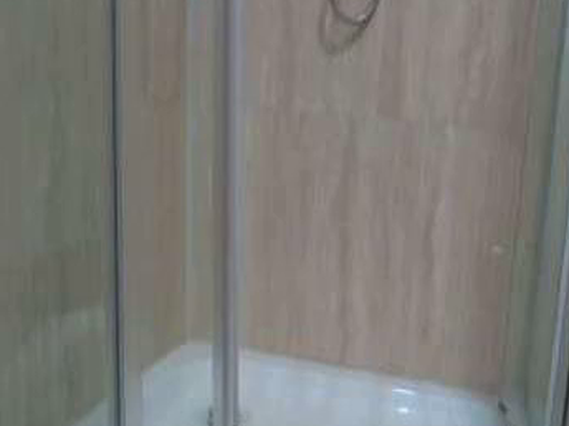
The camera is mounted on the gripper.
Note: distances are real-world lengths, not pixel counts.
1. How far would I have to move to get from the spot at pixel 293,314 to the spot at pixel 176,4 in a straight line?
0.580 m.
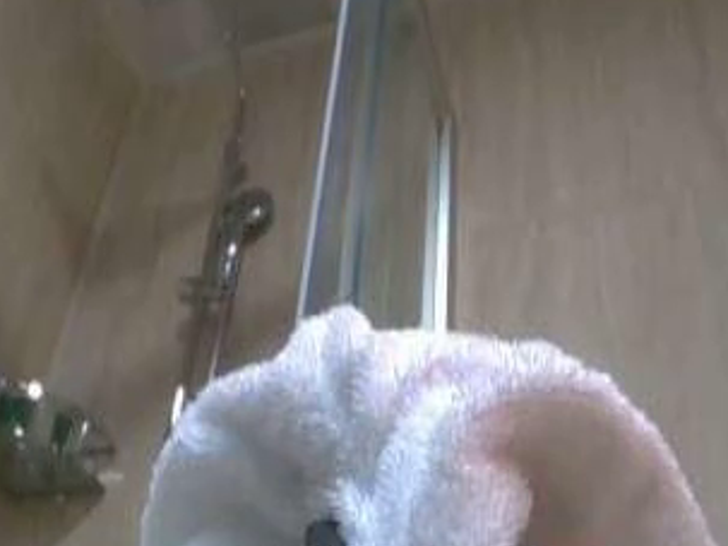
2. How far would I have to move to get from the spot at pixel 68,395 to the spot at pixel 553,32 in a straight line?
1.169 m.
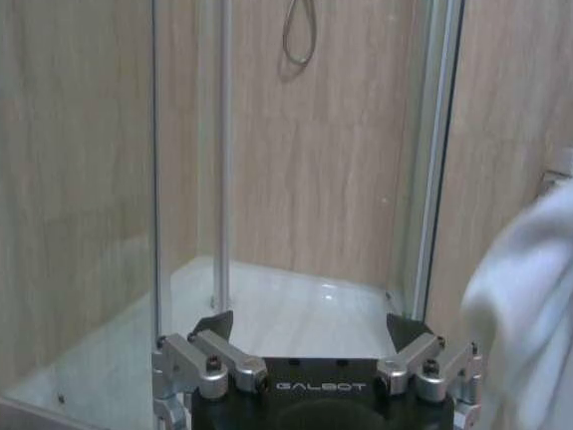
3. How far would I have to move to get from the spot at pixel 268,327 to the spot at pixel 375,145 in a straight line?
0.596 m.
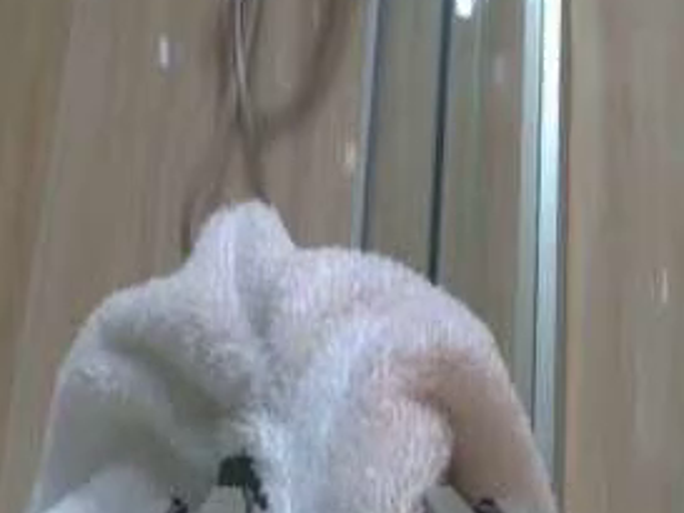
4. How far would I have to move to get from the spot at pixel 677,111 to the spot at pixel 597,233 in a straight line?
0.071 m.
